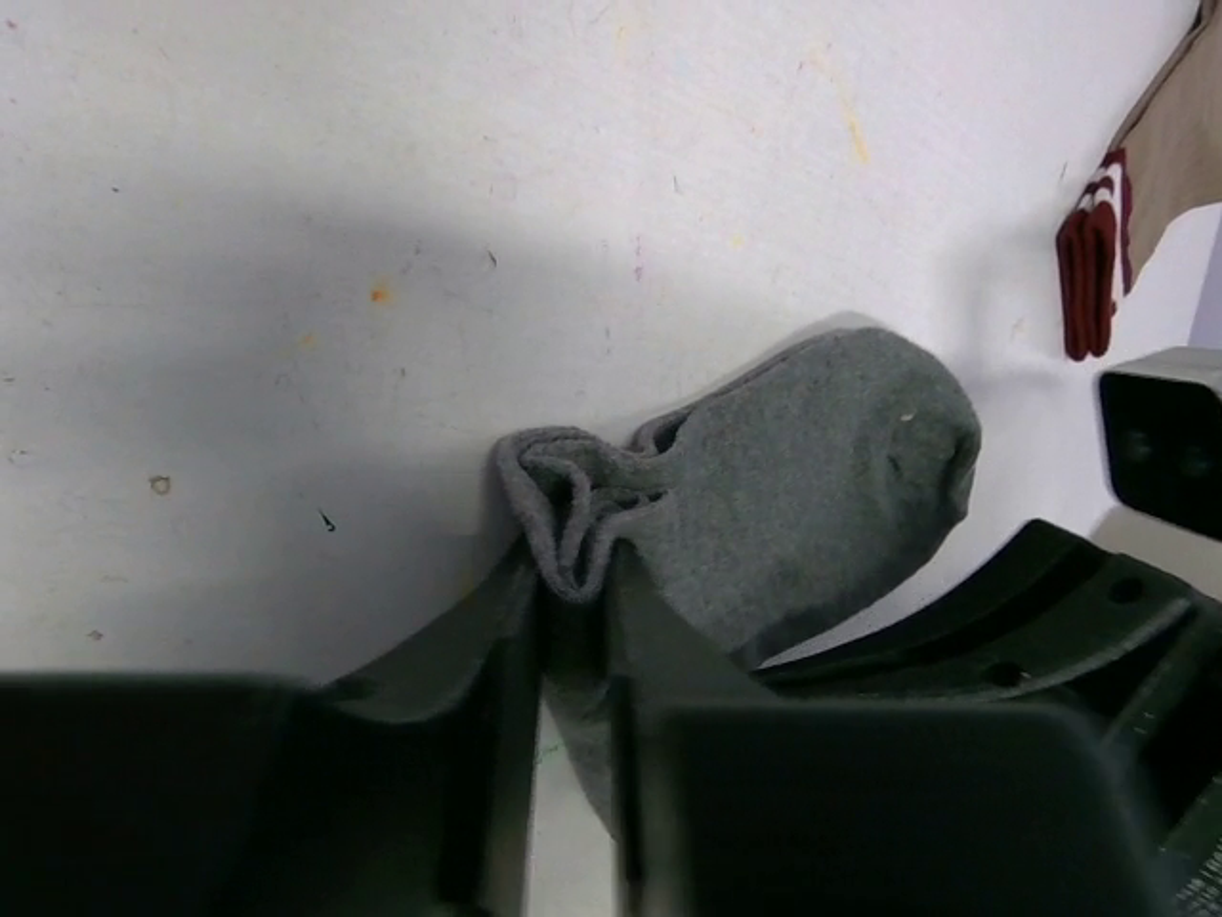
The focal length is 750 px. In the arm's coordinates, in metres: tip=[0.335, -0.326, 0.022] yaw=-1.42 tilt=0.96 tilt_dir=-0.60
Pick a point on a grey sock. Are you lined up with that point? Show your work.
Grey sock: pixel (802, 480)
Spot straight below the gripper: (543, 538)
Gap right in the image ≈ 0.082 m
Gap up in the image ≈ 0.000 m
Image right, in the arm's axes = (cos(yaw), sin(yaw)) = (cos(-1.42), sin(-1.42)) = (0.150, -0.989)
Image up, in the arm's axes = (-sin(yaw), cos(yaw)) = (0.989, 0.150)
Move = gap right · image right + gap up · image up = 0.082 · (0.150, -0.989) + 0.000 · (0.989, 0.150) = (0.012, -0.081) m
New position = tip + move = (0.335, -0.326) + (0.012, -0.081) = (0.347, -0.407) m
Distance to move = √(0.012² + (-0.081)²) = 0.082 m
Lined up (within 0.02 m)? 0.082 ≥ 0.02, so no
